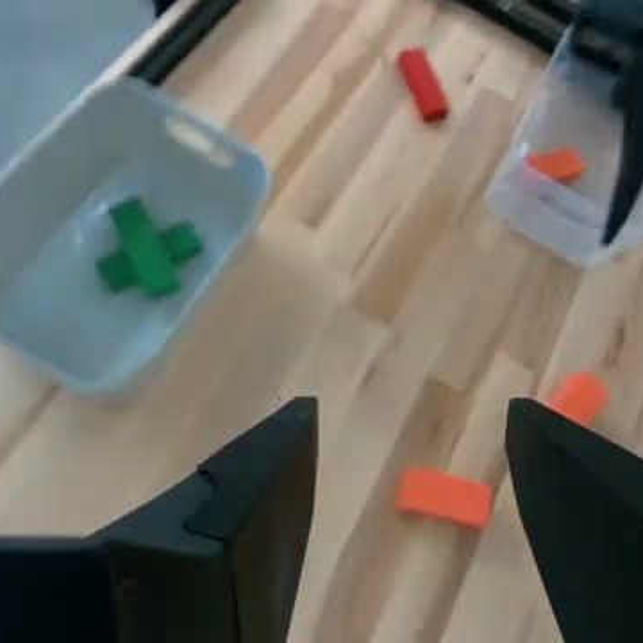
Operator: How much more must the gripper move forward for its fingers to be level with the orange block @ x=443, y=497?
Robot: Close to 236 mm.
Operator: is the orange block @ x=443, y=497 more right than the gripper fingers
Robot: Yes
